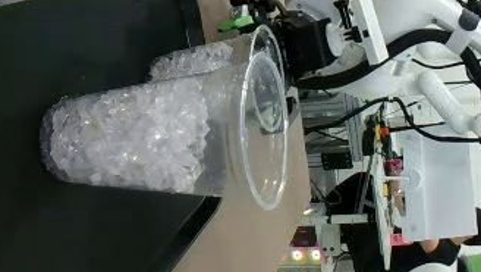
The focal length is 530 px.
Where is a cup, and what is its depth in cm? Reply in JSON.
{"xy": [189, 134], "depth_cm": 28.6}
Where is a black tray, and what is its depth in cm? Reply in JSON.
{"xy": [24, 41], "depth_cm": 30.8}
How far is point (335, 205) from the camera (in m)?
2.984
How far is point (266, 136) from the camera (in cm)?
34.2
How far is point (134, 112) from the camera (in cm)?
29.8
